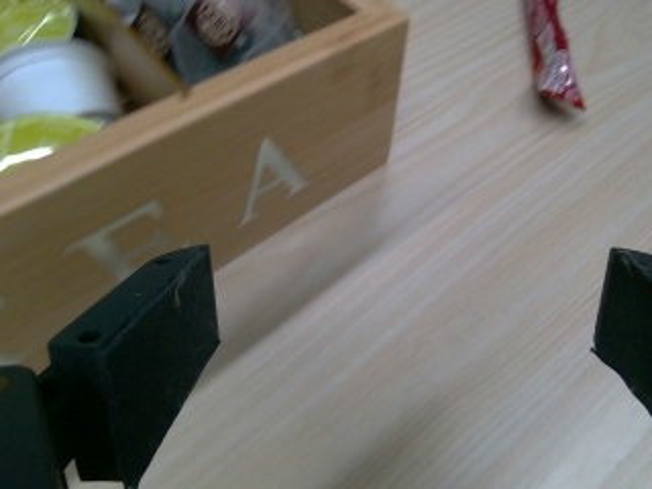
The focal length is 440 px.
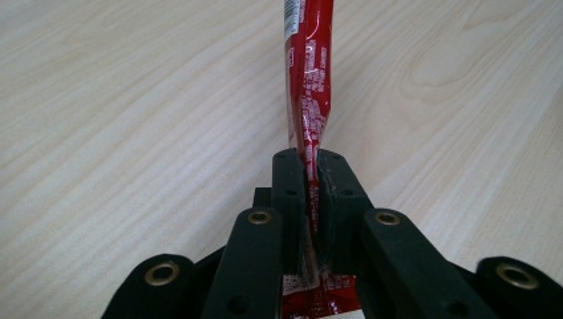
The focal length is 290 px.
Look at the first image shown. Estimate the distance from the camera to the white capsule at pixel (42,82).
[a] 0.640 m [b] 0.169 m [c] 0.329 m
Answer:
b
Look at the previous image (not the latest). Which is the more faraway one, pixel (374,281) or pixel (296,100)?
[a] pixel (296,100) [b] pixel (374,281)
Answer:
b
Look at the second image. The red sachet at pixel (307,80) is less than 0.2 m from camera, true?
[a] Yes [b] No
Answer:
a
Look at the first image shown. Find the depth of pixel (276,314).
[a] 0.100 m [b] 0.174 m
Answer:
b
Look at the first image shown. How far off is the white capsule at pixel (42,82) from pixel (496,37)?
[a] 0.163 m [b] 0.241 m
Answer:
b
